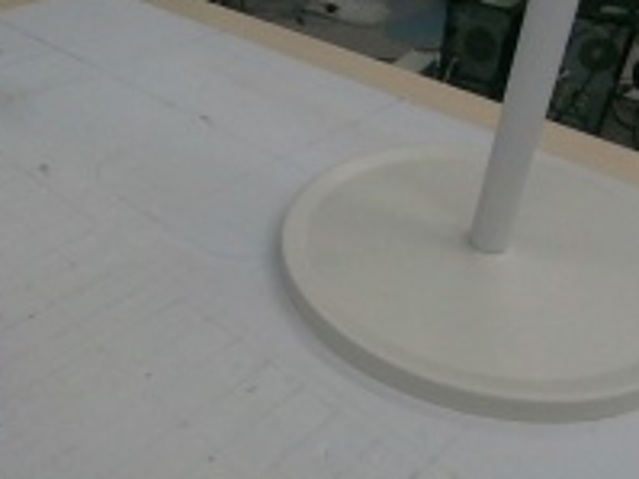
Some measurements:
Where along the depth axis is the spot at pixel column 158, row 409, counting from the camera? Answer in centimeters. Around 27.2 cm.
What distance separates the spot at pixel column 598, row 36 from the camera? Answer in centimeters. Roughly 175.2 cm from the viewpoint.
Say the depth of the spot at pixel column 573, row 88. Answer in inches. I'd say 71.3 in.
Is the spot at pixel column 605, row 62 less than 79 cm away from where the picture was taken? Nope
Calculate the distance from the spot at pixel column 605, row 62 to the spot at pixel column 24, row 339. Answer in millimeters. roughly 1738 mm
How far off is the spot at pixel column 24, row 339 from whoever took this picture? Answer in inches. About 11.8 in.
